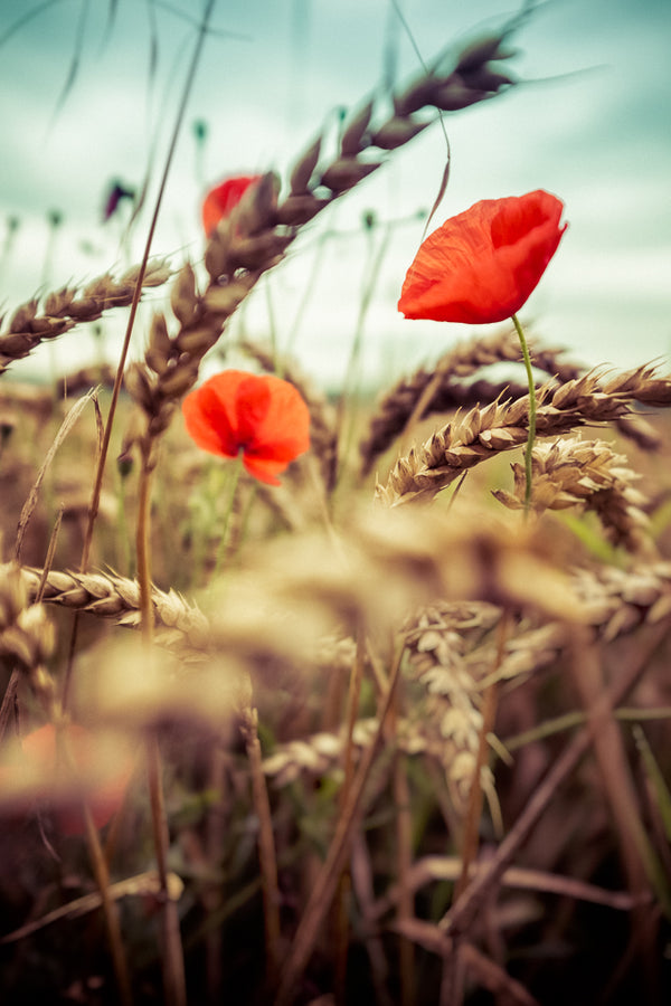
Decide: the dried wheat husk seen at (x=281, y=227) or the red poppy flower seen at (x=483, y=259), larger in actual size.
Answer:
dried wheat husk
Is it the dried wheat husk seen at (x=281, y=227) or the red poppy flower seen at (x=483, y=259) that's closer to the camera?
Answer:
dried wheat husk
Give me the direct distance from the red poppy flower seen at (x=483, y=259) to the dried wheat husk seen at (x=281, y=227). Measure in inches. Digits only.
Answer:
3.1
Can you measure the golden wheat stem seen at (x=345, y=796) to the wheat ear seen at (x=586, y=489), in inches? Digits only.
Answer:
6.0
